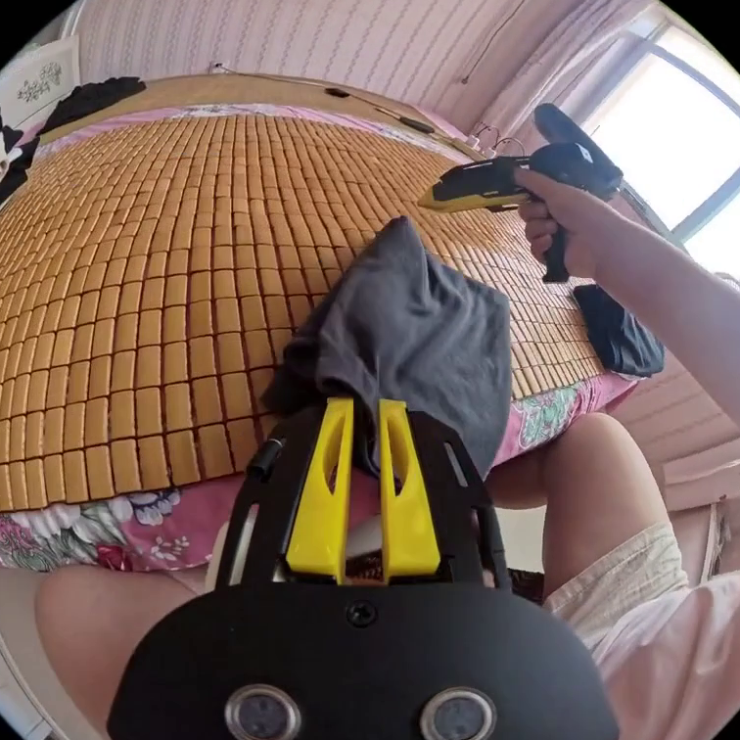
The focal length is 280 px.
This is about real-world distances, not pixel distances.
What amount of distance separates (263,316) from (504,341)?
0.35 meters

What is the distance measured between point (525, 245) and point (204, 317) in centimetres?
91.7

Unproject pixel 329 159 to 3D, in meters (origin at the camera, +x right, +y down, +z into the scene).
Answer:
(-0.101, -0.533, 0.582)

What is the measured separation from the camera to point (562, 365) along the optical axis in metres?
0.51

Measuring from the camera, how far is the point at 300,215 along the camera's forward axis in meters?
0.43

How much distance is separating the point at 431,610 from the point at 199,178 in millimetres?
648

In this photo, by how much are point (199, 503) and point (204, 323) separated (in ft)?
0.62

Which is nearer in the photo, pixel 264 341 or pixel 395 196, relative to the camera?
pixel 264 341

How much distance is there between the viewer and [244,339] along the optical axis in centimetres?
28.6

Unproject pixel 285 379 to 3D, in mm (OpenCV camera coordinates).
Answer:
(-82, 8, 259)

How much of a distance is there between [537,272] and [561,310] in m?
0.14

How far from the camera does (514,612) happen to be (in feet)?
0.13

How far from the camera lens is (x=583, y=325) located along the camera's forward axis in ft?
2.18

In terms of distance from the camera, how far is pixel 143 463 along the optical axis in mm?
191

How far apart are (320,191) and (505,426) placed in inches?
21.32

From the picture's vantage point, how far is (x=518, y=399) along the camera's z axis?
1.330 feet

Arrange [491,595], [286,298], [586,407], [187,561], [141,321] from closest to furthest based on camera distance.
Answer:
1. [491,595]
2. [187,561]
3. [141,321]
4. [286,298]
5. [586,407]

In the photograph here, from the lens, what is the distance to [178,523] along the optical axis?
0.19m

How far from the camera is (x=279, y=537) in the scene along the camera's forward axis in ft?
0.20

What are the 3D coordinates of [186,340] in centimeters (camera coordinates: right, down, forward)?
(-19.9, -3.6, 26.2)

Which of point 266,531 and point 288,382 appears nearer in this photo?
point 266,531

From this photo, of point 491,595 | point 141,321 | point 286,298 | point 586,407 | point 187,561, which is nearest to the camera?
point 491,595

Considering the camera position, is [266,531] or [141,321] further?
[141,321]
